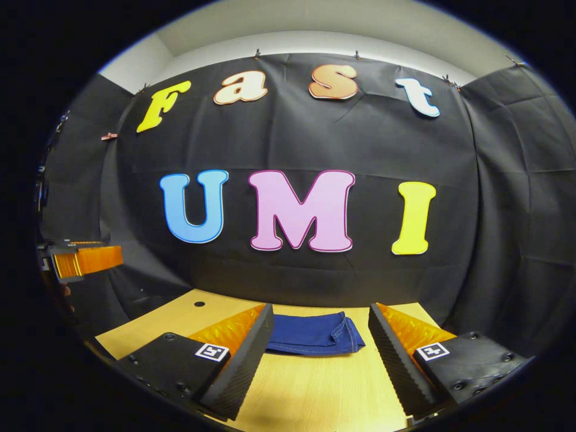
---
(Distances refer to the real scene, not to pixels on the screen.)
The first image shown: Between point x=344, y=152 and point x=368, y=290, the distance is 61 cm.
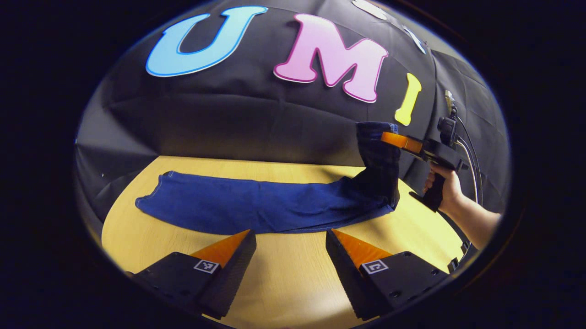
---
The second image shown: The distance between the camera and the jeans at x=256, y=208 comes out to 35 cm.
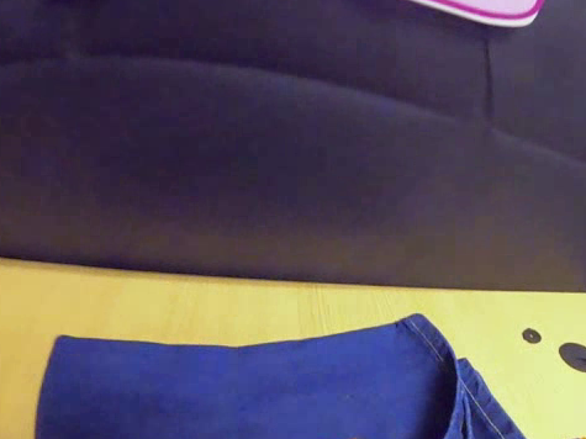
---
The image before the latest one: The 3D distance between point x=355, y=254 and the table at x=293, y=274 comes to 20 cm.
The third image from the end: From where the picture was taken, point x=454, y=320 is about 52 cm away.
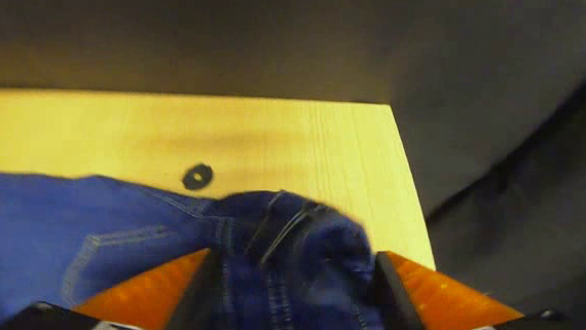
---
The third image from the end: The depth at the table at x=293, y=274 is 21 cm.
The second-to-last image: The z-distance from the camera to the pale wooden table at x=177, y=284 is 40 cm.
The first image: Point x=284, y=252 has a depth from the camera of 69 cm.
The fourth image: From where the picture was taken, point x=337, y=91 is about 29 cm away.
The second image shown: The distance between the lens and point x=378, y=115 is 46 cm.
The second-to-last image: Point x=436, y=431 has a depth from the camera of 24 cm.
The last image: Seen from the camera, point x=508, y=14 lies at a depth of 20 cm.
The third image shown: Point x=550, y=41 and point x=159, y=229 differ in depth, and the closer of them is point x=550, y=41.
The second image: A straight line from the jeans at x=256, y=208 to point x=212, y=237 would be 14 cm long.
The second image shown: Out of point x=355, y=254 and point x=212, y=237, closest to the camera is point x=355, y=254.
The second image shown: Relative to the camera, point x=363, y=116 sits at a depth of 45 cm.
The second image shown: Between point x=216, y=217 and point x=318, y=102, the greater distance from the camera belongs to point x=318, y=102.
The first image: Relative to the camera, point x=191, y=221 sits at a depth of 73 cm.
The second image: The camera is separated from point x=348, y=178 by 52 cm.
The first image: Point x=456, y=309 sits 53 cm from the camera.
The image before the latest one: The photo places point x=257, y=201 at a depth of 35 cm.
